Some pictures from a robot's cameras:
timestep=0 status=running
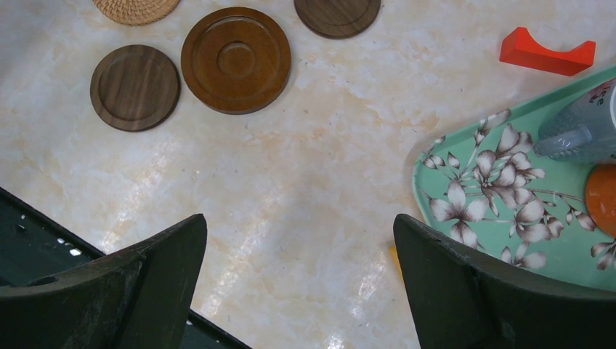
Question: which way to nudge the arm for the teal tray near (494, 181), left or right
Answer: Right

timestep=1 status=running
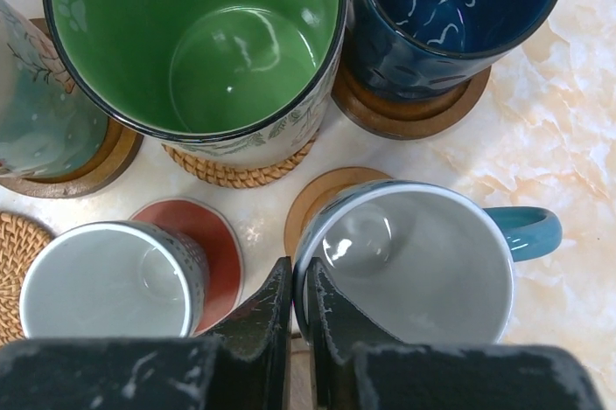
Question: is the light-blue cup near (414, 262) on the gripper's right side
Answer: Yes

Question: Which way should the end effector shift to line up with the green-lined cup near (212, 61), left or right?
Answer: Left

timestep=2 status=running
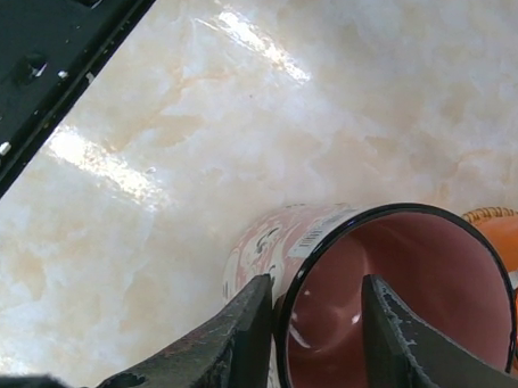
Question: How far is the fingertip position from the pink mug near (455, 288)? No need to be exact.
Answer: 69mm

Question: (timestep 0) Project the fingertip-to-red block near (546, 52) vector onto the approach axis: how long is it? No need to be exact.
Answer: 201mm

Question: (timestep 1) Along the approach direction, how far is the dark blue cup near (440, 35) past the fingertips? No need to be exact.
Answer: 154mm

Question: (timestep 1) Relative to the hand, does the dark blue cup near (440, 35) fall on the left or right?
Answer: Right

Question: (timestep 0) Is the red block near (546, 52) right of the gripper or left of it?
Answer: Right

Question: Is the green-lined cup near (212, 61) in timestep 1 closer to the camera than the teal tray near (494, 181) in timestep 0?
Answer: Yes

